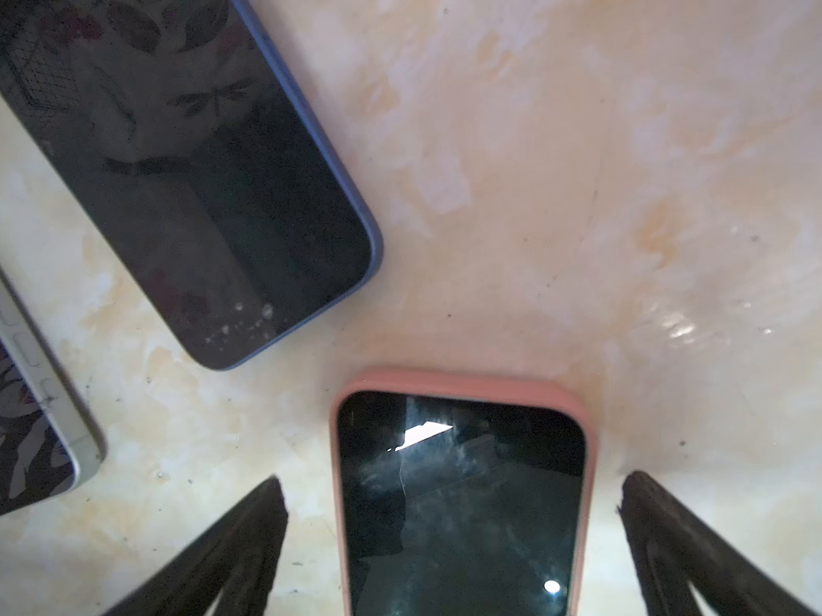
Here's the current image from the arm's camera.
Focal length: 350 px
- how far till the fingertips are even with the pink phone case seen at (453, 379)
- 17mm.
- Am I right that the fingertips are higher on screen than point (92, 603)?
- Yes.
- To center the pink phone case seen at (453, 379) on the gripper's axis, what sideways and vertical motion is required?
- Move 1mm left and 24mm up to align with the pink phone case seen at (453, 379).
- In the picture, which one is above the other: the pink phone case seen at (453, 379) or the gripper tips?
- In the picture, the pink phone case seen at (453, 379) is above the gripper tips.
